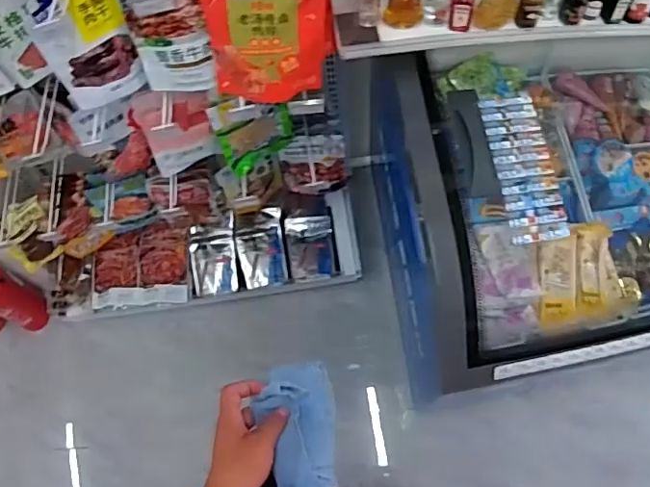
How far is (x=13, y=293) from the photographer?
1.479m

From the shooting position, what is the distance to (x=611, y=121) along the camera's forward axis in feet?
3.829

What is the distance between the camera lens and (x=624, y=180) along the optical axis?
3.511 ft

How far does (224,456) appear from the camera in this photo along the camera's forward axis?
0.525m

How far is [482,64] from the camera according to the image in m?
1.176

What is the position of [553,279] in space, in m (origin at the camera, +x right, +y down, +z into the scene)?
(0.418, 0.069, 1.032)

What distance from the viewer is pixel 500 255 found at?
3.396ft

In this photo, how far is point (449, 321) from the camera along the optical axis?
35.40 inches

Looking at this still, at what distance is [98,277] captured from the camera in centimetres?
158.3

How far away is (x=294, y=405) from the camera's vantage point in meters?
0.587
